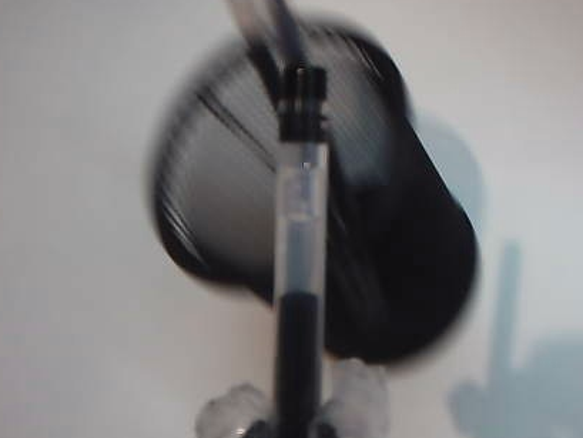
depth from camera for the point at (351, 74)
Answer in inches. 7.8 in.
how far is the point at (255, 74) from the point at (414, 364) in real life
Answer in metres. 0.124 m.
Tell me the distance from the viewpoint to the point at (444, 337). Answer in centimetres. 24.7 cm.
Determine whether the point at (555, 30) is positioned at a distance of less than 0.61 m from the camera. Yes.
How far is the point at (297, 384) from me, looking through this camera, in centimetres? 10.1 cm.
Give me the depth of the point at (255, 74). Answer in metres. 0.217 m.
